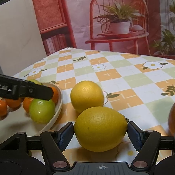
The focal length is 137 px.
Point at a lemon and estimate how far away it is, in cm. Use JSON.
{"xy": [100, 128], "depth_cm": 12.2}
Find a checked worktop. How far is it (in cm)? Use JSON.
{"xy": [143, 78], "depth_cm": 30.8}
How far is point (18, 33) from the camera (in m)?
0.970
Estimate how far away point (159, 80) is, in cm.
29.0
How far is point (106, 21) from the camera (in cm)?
80.2
